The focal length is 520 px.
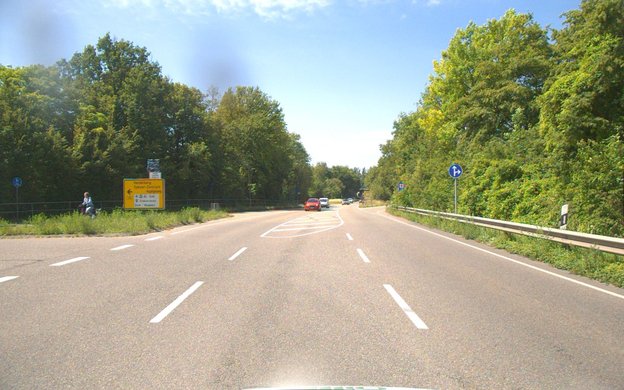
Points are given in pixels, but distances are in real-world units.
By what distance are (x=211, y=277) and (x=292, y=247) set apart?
18.6 ft

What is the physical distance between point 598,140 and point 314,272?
11595 millimetres

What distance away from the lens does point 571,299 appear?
770 cm

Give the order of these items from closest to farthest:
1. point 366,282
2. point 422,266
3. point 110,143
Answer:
point 366,282 → point 422,266 → point 110,143

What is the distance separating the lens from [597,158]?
45.9 feet

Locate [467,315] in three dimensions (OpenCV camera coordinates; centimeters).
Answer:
(191, 149, 667)

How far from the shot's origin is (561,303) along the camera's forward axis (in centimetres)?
750

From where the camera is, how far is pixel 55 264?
36.1 ft

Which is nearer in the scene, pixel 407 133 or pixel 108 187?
pixel 108 187

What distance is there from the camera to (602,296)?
8.04 meters

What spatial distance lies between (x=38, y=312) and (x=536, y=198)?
18650 millimetres

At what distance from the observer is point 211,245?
49.6ft

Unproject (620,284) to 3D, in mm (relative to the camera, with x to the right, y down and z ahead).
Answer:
(5170, 1505, 8926)

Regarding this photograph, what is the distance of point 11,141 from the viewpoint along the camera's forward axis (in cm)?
3435

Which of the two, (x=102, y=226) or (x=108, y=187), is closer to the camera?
(x=102, y=226)

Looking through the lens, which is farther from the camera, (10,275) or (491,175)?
(491,175)

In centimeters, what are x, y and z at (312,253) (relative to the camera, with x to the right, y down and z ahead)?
(-13, 151, 1356)

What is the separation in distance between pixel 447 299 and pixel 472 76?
89.6 ft

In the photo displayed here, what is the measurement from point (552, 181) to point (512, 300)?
13820mm

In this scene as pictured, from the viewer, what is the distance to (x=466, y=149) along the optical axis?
30239 millimetres

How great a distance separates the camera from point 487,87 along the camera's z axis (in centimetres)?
3015

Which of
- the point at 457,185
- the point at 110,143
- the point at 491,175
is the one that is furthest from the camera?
the point at 110,143

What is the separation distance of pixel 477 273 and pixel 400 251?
412cm
